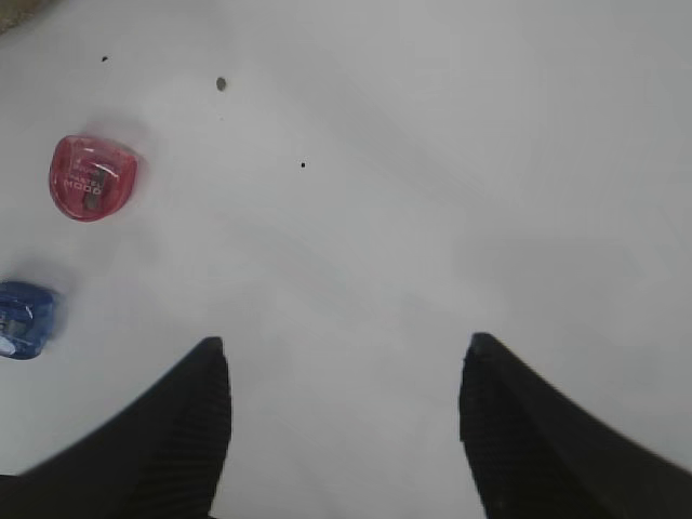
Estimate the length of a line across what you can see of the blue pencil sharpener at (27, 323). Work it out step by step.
Real size ≈ 3.9 cm
Edge pixels: (27, 283), (27, 358)
Size in pixels = 358 − 283 = 75 px
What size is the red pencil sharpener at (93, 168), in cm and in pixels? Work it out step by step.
Real size ≈ 4.2 cm
Edge pixels: (81, 221), (101, 140)
Size in pixels = √((101 − 81)² + (221 − 140)²) = 83 px
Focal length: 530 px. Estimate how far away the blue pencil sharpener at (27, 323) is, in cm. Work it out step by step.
Depth = focal length × real size / size in pixels = 530 × 3.9 / 75 = 27.6 cm
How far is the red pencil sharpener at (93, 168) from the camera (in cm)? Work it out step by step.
Depth = focal length × real size / size in pixels = 530 × 4.2 / 83 = 26.8 cm
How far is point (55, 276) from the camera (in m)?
0.29
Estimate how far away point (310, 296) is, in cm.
30.2
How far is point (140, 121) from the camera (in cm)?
27.7
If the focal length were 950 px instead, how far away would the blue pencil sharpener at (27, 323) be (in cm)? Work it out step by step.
Depth = focal length × real size / size in pixels = 950 × 3.9 / 75 = 49.4 cm
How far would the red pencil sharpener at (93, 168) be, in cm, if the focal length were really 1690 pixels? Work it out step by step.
Depth = focal length × real size / size in pixels = 1690 × 4.2 / 83 = 85.5 cm
